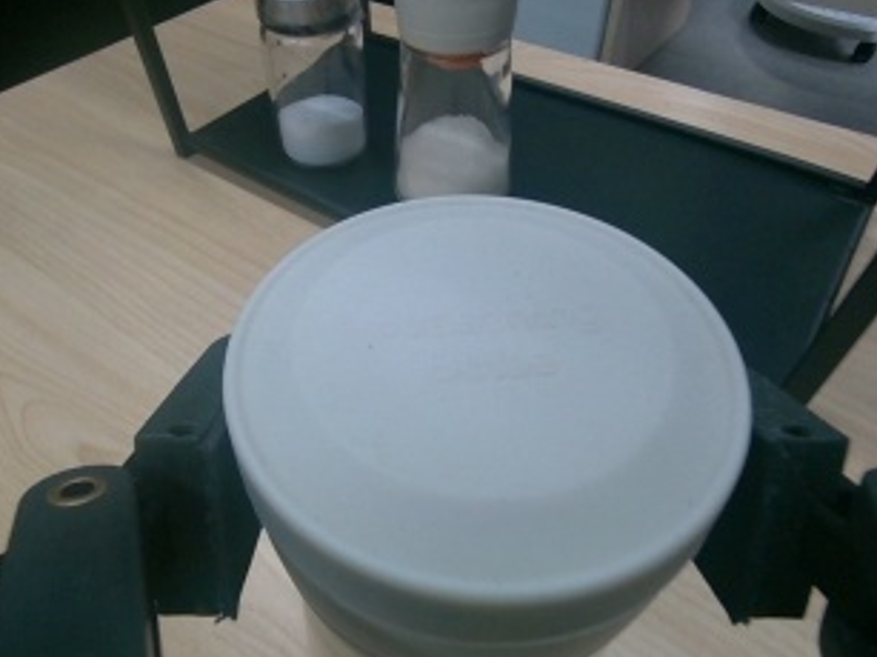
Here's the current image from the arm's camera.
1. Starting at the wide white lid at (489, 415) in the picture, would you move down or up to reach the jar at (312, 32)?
up
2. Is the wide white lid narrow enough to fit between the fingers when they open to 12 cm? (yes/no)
yes
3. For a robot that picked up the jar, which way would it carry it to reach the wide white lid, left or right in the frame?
right
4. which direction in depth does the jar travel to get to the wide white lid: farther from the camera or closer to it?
closer
